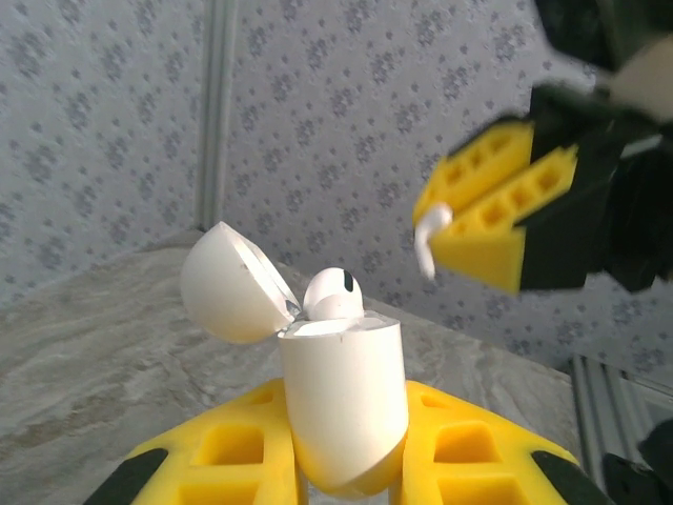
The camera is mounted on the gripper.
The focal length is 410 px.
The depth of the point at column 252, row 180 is 802 millimeters.
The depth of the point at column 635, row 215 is 144 millimeters.
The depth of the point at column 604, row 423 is 527 millimeters.
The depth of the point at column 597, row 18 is 129 millimeters.
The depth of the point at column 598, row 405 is 557 millimeters.
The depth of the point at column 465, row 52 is 592 millimeters.
